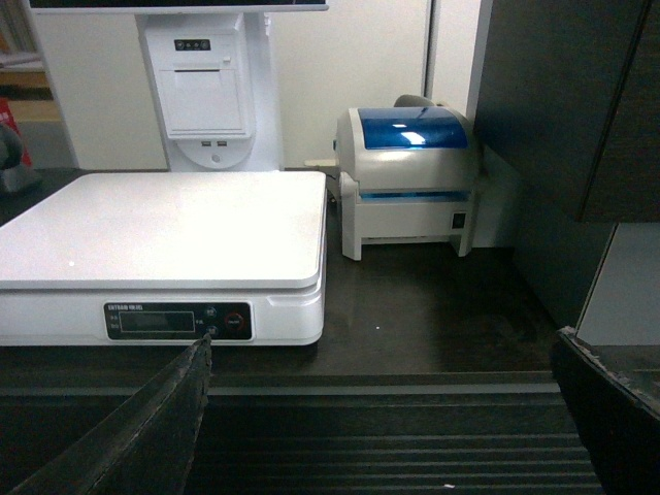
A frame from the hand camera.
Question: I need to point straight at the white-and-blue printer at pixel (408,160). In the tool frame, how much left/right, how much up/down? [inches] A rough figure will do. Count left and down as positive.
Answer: (-3, 3)

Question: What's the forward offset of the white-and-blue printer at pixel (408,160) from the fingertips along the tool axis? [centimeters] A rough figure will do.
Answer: 41

